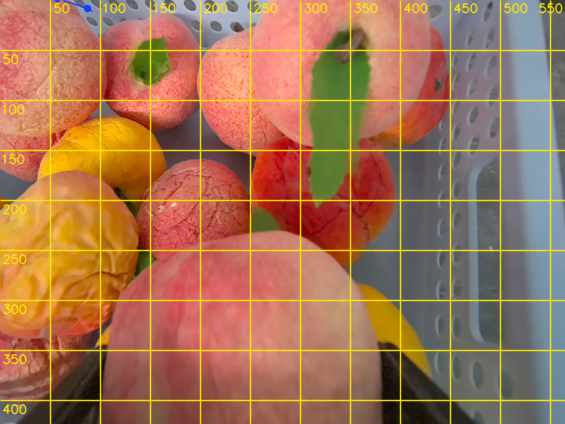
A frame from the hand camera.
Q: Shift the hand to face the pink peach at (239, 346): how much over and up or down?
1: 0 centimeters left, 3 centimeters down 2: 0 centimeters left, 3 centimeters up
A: 2
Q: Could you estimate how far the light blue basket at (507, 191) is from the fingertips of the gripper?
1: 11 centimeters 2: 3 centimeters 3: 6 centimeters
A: 1
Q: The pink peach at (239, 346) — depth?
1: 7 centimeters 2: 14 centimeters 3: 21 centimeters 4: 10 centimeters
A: 1
